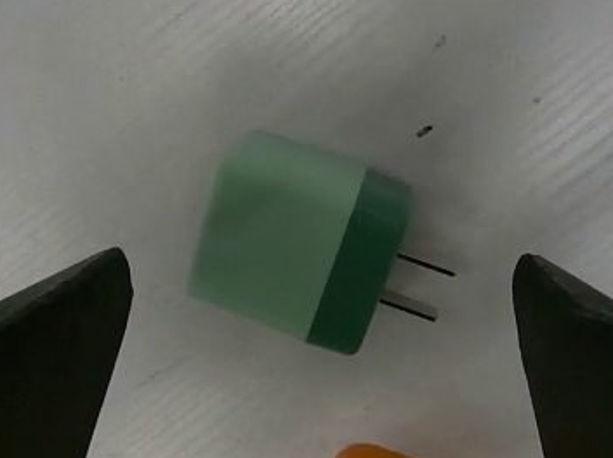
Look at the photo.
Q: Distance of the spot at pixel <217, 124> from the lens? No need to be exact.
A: The spot at pixel <217, 124> sits about 17 centimeters away.
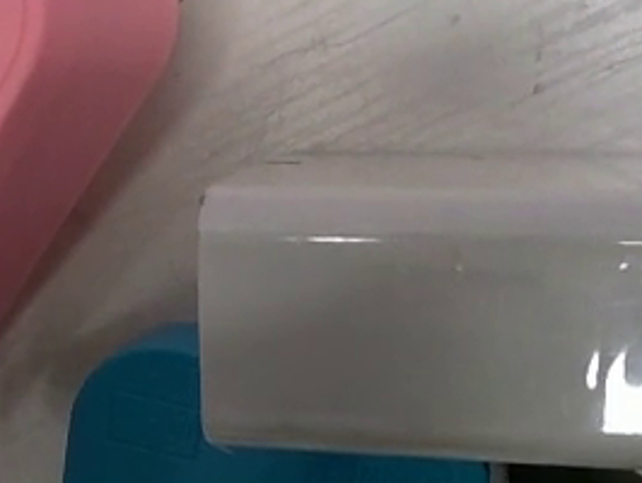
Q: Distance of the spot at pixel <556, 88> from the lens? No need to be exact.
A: The spot at pixel <556, 88> sits about 14 centimeters away.
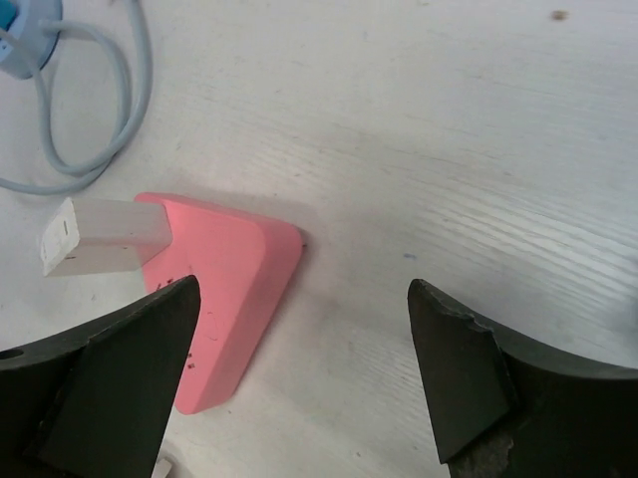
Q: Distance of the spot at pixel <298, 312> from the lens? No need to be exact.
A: The spot at pixel <298, 312> sits about 24 centimeters away.
